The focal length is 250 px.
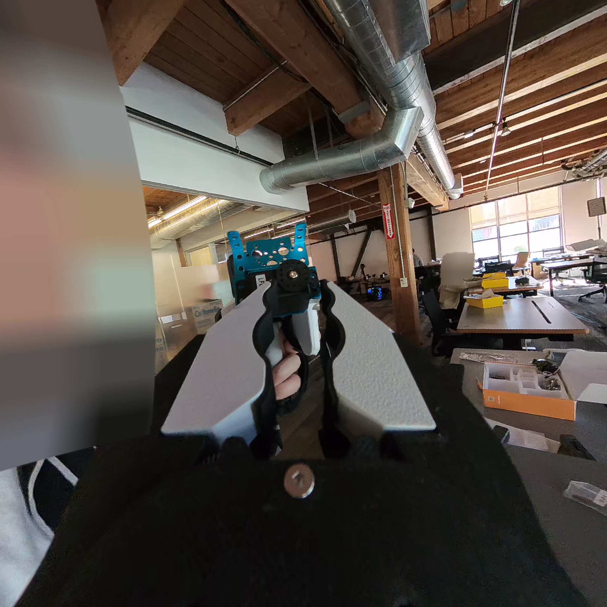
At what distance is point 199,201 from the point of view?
3.757 meters

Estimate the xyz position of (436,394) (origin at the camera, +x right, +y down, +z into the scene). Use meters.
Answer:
(0.037, 0.026, 0.071)

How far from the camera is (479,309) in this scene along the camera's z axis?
2.630 m

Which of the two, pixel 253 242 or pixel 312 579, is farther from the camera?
pixel 253 242

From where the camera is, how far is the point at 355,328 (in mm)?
96

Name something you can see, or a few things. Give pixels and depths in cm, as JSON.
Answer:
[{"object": "round horn", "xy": [293, 274], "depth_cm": 15.4}, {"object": "small bag", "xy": [588, 496], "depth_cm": 35.5}, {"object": "open orange box", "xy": [525, 390], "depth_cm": 110.7}, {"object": "wooden post", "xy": [397, 249], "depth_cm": 341.1}]

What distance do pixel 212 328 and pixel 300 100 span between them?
3.779m

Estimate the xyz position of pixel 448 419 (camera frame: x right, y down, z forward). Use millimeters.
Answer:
(37, 30, 65)

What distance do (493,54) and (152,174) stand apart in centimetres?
332.7

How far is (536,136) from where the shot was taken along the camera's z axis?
4.623m

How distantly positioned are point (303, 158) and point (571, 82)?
3.696 m

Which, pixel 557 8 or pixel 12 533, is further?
pixel 557 8

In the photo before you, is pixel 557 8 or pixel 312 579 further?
pixel 557 8

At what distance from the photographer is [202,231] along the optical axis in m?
4.760

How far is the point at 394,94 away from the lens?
215.1 centimetres

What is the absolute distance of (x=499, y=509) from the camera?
1.94 inches

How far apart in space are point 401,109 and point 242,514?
10.116 ft

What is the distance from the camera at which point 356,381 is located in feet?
0.247
